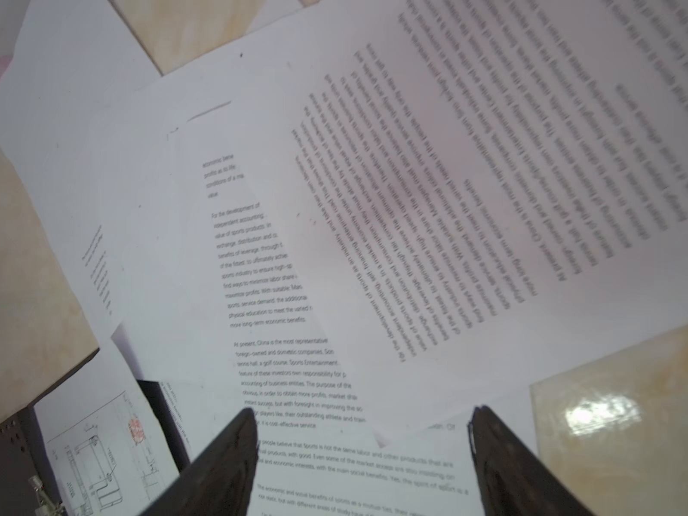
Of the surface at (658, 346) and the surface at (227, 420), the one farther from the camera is the surface at (227, 420).
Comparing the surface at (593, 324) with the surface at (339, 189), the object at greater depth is the surface at (339, 189).
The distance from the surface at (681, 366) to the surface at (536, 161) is 9.5 centimeters.
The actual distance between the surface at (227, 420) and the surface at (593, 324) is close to 23.2 centimeters.
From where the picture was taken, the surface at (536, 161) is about 12.1 centimeters away.
